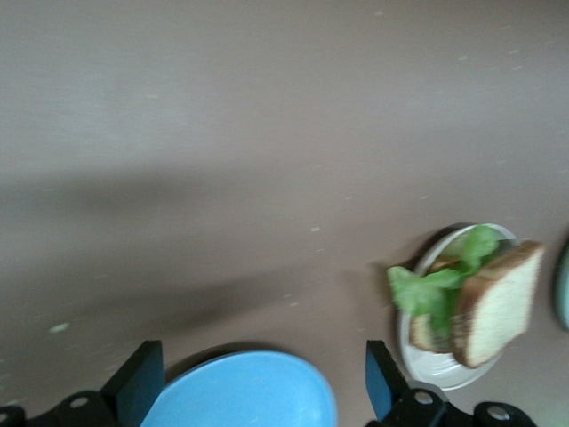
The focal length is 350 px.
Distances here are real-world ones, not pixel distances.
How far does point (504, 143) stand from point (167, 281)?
403 millimetres

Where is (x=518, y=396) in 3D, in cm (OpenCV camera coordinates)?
(35.1, 27.1, 51.8)

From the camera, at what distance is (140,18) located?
0.748ft

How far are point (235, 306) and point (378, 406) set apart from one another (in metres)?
0.183

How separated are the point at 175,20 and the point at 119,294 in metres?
0.199

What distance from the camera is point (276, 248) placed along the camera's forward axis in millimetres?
301

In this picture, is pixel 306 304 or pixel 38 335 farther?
pixel 306 304

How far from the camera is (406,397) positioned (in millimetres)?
106

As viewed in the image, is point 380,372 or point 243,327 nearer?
point 380,372

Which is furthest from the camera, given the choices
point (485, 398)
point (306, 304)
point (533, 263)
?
point (485, 398)

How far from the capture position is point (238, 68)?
0.261 m

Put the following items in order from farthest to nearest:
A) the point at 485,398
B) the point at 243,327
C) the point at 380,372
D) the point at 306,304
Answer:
the point at 485,398 → the point at 306,304 → the point at 243,327 → the point at 380,372

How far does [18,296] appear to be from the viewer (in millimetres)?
225

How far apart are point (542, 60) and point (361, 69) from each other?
26.8 centimetres

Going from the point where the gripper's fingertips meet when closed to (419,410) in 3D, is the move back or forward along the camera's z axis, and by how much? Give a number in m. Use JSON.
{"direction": "back", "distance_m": 0.066}

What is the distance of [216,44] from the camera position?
0.251 meters

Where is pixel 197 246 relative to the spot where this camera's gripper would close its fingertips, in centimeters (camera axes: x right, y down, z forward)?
(-6.0, -3.9, 10.7)

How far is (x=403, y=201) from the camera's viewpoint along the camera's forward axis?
35.6cm

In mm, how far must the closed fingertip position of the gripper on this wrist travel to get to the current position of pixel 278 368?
162

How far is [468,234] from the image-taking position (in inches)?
14.54

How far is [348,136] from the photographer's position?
1.028 ft

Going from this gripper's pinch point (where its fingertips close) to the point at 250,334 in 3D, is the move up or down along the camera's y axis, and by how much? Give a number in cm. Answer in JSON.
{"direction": "down", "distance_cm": 4.1}

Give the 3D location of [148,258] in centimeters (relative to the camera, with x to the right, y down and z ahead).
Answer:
(-10.4, 3.1, 25.6)

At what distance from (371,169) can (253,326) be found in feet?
0.596

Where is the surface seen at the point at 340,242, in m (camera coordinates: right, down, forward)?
(0.050, 0.024, 0.330)

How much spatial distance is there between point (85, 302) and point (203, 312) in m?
0.086
